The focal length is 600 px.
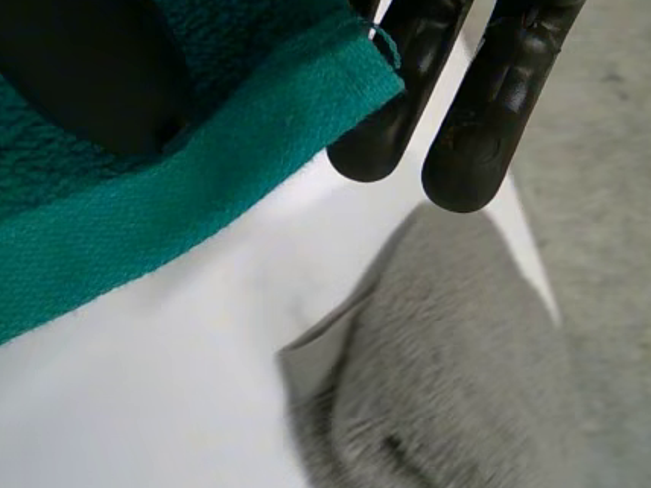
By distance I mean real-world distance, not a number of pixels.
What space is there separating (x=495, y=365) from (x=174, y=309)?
139mm

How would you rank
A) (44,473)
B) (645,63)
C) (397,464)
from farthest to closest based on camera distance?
(645,63), (397,464), (44,473)

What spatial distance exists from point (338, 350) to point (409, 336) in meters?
0.028

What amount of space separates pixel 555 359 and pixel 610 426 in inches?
15.22

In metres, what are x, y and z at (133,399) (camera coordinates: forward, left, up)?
(0.177, 0.057, -0.046)

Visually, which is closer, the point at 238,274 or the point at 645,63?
the point at 238,274

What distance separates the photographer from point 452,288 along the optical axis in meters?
0.270

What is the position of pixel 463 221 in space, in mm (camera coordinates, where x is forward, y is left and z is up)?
(334, -74, 13)

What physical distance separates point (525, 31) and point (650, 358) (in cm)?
57.2

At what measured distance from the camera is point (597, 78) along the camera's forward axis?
0.522m

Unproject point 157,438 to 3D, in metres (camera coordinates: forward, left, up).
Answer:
(0.182, 0.051, -0.059)

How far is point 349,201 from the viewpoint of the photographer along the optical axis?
1.002ft

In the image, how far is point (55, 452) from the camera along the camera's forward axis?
0.505 feet

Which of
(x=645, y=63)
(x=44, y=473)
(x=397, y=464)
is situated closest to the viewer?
(x=44, y=473)

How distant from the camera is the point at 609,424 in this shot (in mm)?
654

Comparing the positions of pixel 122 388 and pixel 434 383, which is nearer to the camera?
pixel 122 388

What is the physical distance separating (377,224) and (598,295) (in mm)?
365

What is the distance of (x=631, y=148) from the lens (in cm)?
53.3

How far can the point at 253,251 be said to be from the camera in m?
0.235

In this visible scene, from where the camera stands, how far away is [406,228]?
35.6cm

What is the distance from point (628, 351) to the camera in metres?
0.612

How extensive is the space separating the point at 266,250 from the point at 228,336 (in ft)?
0.139
